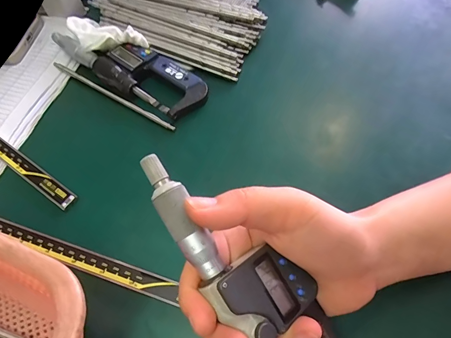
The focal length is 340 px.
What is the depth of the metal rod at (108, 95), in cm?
33.2
